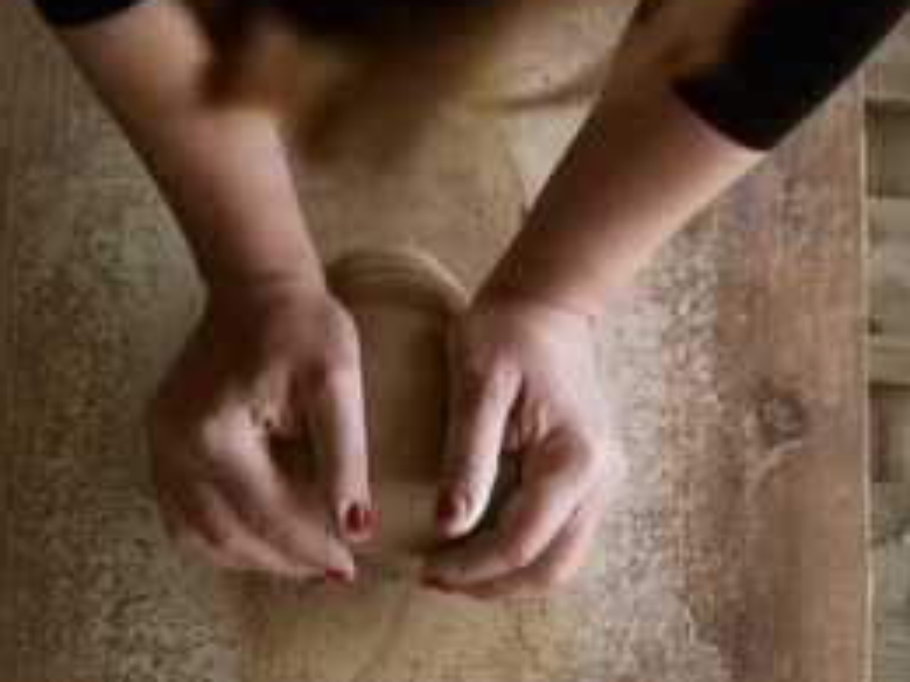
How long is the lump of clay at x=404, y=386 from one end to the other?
14 cm
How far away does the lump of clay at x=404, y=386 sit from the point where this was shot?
106 cm
